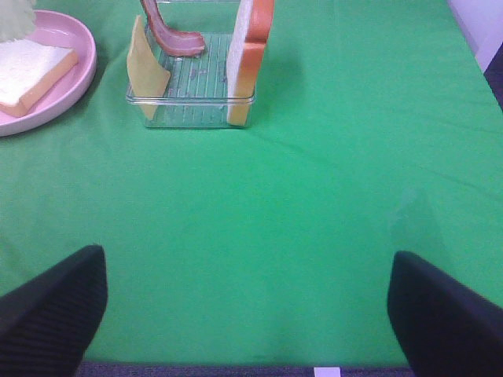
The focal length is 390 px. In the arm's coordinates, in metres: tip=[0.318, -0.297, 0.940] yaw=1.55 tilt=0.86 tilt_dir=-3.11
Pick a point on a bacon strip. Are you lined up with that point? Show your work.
Bacon strip: at (177, 43)
Spot straight below the gripper: (262, 344)
Gap right in the image ≈ -0.102 m
Gap up in the image ≈ 0.359 m
Image right, in the arm's axes = (cos(yaw), sin(yaw)) = (cos(1.55), sin(1.55)) = (0.021, 1.000)
Image up, in the arm's axes = (-sin(yaw), cos(yaw)) = (-1.000, 0.021)
Move = gap right · image right + gap up · image up = -0.102 · (0.021, 1.000) + 0.359 · (-1.000, 0.021) = (-0.361, -0.094) m
Goal = tip + move = (0.318, -0.297) + (-0.361, -0.094) = (-0.043, -0.391) m
Distance to move = √((-0.361)² + (-0.094)²) = 0.373 m
Lined up (within 0.02 m)? 0.373 ≥ 0.02, so no
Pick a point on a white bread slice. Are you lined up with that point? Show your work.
White bread slice: at (254, 20)
Spot straight below the gripper: (262, 344)
Gap right in the image ≈ -0.001 m
Gap up in the image ≈ 0.251 m
Image right, in the arm's axes = (cos(yaw), sin(yaw)) = (cos(1.55), sin(1.55)) = (0.021, 1.000)
Image up, in the arm's axes = (-sin(yaw), cos(yaw)) = (-1.000, 0.021)
Move = gap right · image right + gap up · image up = -0.001 · (0.021, 1.000) + 0.251 · (-1.000, 0.021) = (-0.251, 0.004) m
Goal = tip + move = (0.318, -0.297) + (-0.251, 0.004) = (0.067, -0.293) m
Distance to move = √((-0.251)² + 0.004²) = 0.251 m
Lined up (within 0.02 m)? 0.251 ≥ 0.02, so no
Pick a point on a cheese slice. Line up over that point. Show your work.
Cheese slice: at (149, 78)
Spot straight below the gripper: (262, 344)
Gap right in the image ≈ -0.119 m
Gap up in the image ≈ 0.271 m
Image right, in the arm's axes = (cos(yaw), sin(yaw)) = (cos(1.55), sin(1.55)) = (0.021, 1.000)
Image up, in the arm's axes = (-sin(yaw), cos(yaw)) = (-1.000, 0.021)
Move = gap right · image right + gap up · image up = -0.119 · (0.021, 1.000) + 0.271 · (-1.000, 0.021) = (-0.273, -0.113) m
Goal = tip + move = (0.318, -0.297) + (-0.273, -0.113) = (0.045, -0.410) m
Distance to move = √((-0.273)² + (-0.113)²) = 0.295 m
Lined up before moving (within 0.02 m)? 0.295 ≥ 0.02, so no
